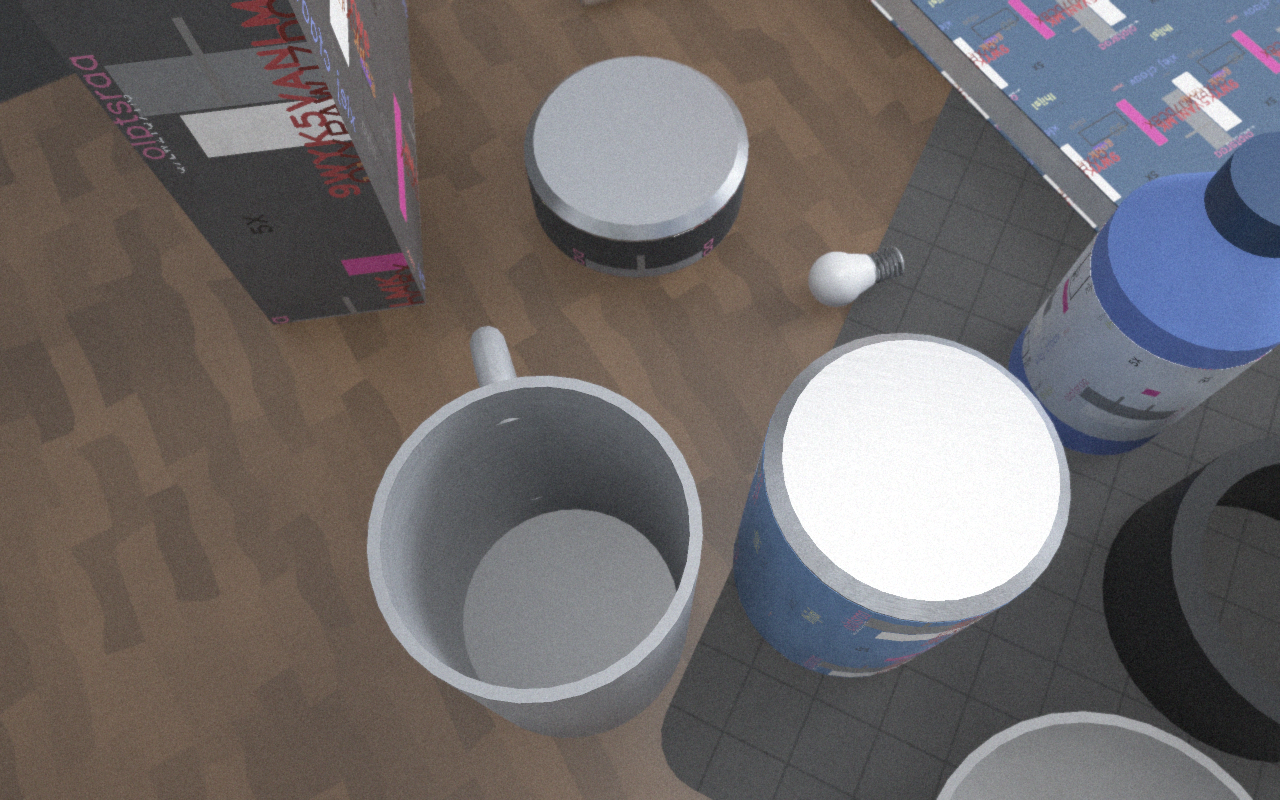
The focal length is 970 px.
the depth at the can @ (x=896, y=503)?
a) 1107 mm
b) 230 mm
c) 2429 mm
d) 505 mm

b

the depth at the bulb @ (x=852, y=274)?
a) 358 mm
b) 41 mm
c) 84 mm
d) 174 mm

a

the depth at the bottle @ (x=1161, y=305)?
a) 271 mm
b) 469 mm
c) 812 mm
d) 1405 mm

a

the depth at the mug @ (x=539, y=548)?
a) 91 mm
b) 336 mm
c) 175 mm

b

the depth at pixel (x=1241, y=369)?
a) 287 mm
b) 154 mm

a

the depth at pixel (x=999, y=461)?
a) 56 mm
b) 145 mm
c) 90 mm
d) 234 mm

d

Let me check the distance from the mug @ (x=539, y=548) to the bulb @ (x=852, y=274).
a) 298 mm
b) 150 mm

b

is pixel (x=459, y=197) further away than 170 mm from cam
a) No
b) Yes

b

